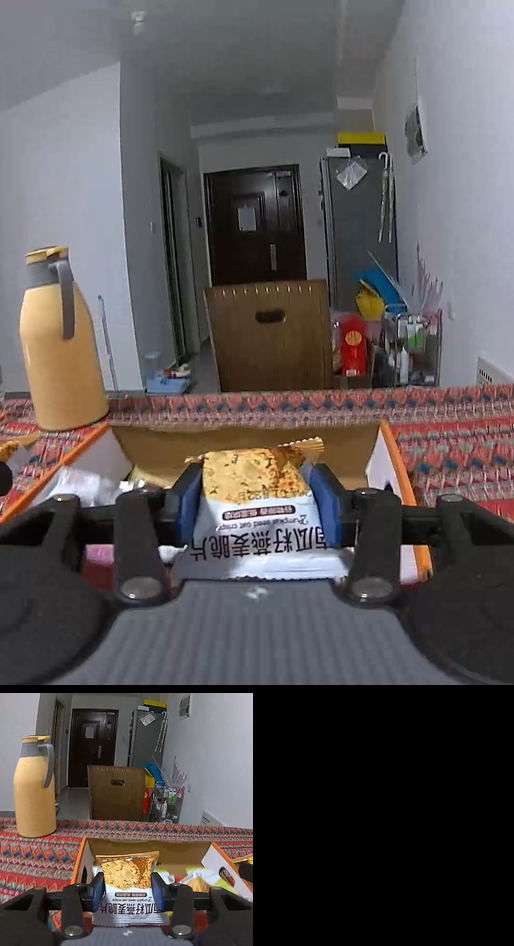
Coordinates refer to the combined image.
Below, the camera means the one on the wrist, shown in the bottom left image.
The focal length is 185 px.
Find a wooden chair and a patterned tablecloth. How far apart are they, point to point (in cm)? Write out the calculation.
Wooden chair: pixel (116, 792), depth ≈ 118.5 cm
Patterned tablecloth: pixel (15, 861), depth ≈ 40.3 cm
Gap in the image plane ≈ 39.1 cm
Depth gap = 118.5 - 40.3 = 78.2 cm
Total distance = sqrt(gap in the image plane^2 + depth gap^2) = sqrt(39.1^2 + 78.2^2) = 87.4 cm
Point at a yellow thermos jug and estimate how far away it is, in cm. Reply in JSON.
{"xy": [35, 789], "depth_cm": 47.9}
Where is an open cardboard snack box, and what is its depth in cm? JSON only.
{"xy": [218, 861], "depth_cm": 41.1}
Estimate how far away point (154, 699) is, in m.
3.041
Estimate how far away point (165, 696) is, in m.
2.661
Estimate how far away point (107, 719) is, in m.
4.096
